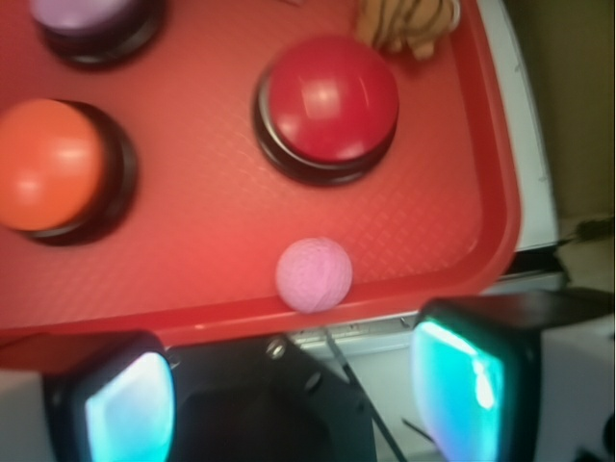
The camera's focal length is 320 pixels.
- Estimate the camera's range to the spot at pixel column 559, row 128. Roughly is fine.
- 21 centimetres
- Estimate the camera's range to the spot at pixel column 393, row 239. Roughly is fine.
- 20 centimetres
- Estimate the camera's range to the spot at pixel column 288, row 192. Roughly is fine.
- 20 centimetres
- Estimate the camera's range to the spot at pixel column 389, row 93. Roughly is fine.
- 17 centimetres
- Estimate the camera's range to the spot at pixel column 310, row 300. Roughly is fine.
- 16 centimetres
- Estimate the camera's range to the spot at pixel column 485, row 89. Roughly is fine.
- 20 centimetres
